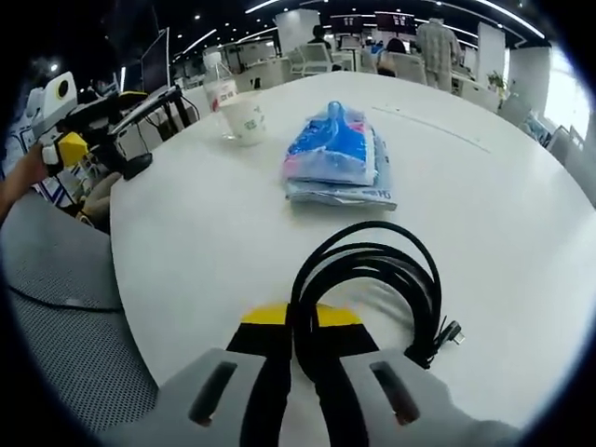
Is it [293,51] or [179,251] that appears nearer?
[179,251]

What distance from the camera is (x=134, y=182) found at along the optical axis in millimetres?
324

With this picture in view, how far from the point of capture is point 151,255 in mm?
182

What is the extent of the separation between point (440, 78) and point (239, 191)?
2457 mm

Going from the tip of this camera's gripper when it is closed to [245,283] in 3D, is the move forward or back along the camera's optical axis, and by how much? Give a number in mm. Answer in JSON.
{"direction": "forward", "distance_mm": 24}

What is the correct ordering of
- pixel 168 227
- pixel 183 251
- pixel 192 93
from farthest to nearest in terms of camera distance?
pixel 192 93 > pixel 168 227 > pixel 183 251

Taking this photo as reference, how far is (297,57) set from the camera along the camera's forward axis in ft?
8.085

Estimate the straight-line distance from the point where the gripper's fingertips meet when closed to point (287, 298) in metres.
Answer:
0.026

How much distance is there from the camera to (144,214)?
236mm

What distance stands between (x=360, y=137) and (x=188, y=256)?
25.0 cm

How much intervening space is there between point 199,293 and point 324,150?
0.595 feet

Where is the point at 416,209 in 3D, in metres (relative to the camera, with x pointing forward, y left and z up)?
(0.180, -0.119, 0.012)

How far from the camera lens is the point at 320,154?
0.190 meters

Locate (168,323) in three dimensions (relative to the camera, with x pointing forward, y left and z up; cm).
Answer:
(12.9, 12.1, -9.3)

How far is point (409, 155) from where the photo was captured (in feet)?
0.794

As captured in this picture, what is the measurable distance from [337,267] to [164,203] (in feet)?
0.868

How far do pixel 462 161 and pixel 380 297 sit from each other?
0.268 meters

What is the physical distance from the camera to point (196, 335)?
4.83 inches

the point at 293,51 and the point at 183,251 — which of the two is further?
the point at 293,51

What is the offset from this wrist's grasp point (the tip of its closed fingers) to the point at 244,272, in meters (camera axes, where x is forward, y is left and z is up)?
(0.031, 0.060, 0.011)

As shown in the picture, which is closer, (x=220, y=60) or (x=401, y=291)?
(x=401, y=291)

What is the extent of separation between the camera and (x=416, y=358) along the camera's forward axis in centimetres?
8.5

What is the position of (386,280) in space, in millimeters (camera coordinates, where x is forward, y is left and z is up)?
(126, -60, -43)

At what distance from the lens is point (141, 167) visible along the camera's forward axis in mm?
345

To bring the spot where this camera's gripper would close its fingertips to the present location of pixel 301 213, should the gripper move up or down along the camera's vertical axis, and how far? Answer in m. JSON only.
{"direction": "up", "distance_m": 0.062}

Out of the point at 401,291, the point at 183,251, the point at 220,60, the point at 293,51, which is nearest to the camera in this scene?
the point at 401,291

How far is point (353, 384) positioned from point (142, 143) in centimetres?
174.9
